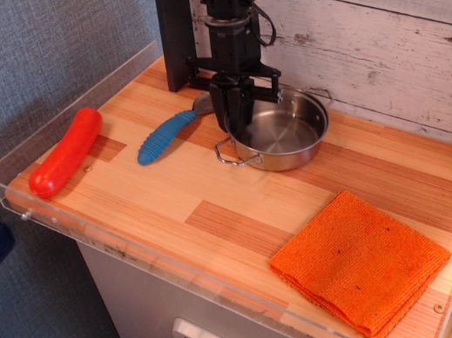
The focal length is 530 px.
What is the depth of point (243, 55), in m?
0.487
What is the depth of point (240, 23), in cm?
46.3
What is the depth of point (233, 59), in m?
0.481
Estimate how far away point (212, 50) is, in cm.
48.6
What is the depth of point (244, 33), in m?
0.480
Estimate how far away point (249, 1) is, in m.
0.463
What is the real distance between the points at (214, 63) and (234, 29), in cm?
4.2
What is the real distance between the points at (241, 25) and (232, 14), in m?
0.012
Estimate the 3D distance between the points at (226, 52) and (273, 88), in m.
0.054
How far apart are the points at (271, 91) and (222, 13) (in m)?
0.081
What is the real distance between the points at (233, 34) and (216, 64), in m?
0.038
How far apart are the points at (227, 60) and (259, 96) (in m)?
0.043
